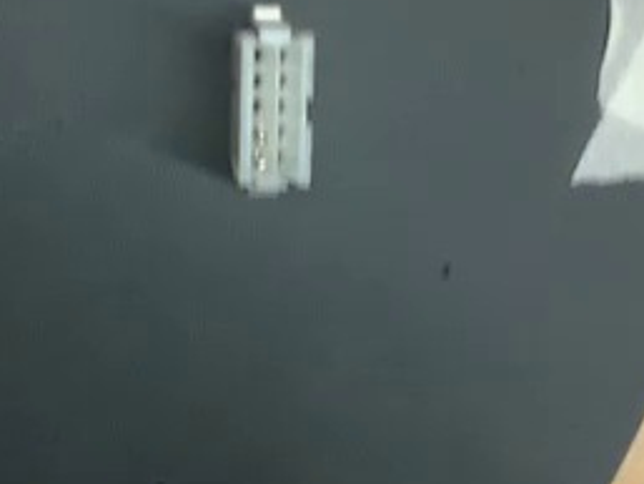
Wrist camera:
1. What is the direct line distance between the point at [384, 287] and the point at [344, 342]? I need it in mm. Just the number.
12
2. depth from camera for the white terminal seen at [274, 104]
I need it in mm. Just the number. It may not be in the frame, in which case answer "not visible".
248
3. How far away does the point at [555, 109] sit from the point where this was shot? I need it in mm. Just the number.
275
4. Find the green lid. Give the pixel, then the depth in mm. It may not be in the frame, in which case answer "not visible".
not visible
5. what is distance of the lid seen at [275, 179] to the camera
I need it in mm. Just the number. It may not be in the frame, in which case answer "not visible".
not visible
